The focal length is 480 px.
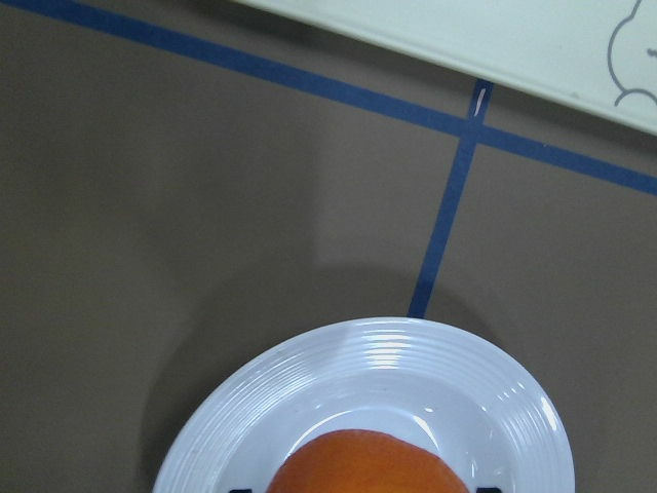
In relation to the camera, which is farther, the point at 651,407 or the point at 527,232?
the point at 651,407

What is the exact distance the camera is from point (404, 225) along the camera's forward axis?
0.687 feet

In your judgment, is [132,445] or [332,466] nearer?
[332,466]

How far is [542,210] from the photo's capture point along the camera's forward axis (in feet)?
0.718

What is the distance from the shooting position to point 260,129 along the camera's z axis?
0.635 ft

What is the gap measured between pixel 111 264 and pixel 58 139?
0.052 metres

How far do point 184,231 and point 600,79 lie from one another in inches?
7.62

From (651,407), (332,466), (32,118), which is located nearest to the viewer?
(332,466)

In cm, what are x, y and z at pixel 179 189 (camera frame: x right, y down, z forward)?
(-6.0, -2.4, 19.2)

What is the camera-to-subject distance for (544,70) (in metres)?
0.208

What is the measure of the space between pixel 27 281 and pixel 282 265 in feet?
0.333

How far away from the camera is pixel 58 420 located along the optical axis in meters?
0.199

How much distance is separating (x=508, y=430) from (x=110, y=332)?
0.575 feet

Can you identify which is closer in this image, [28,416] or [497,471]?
[28,416]

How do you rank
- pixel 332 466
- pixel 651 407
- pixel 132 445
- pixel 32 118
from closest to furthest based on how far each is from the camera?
pixel 332 466 → pixel 32 118 → pixel 132 445 → pixel 651 407

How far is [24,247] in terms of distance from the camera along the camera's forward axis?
0.187 meters

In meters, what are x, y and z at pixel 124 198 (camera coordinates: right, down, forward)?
(-0.081, -0.020, 0.190)

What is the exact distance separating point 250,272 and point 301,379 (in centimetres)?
4.9

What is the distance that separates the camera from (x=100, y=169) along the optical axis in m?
0.186

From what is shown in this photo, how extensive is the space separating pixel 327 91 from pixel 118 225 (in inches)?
3.94

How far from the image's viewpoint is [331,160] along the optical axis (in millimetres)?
200

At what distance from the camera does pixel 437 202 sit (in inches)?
8.28

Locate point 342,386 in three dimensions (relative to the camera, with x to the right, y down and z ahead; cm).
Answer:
(0.5, 5.6, 19.5)
